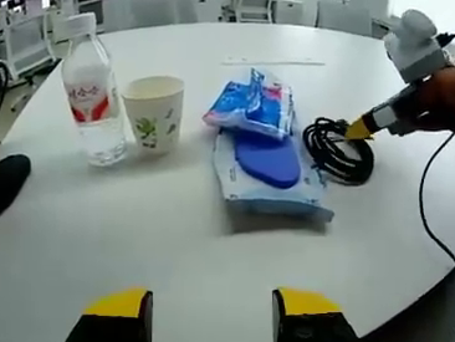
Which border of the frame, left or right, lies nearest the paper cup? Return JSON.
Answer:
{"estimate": "left"}
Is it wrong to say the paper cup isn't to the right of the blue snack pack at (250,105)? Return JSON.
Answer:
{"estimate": "no"}
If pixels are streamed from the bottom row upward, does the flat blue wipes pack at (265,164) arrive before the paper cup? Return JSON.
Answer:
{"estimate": "yes"}
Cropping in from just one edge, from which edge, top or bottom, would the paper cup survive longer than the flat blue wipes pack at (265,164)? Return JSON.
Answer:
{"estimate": "bottom"}
